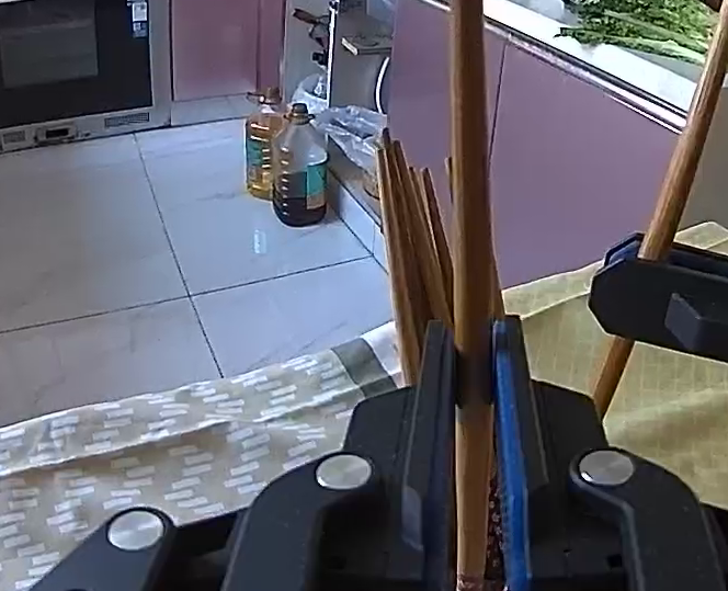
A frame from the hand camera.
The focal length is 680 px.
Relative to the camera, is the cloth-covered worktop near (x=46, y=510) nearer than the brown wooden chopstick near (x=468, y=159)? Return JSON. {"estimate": false}
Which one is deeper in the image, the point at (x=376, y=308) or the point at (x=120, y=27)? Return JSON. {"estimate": "point at (x=120, y=27)"}
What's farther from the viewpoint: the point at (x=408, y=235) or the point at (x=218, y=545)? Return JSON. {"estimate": "point at (x=408, y=235)"}
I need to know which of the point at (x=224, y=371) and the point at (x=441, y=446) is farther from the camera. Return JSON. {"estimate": "point at (x=224, y=371)"}
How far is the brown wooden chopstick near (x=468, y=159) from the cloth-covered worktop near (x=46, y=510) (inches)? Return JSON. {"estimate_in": 12.5}
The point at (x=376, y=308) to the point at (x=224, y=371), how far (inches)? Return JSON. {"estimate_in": 16.4}
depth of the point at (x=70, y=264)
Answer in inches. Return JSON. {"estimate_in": 67.3}
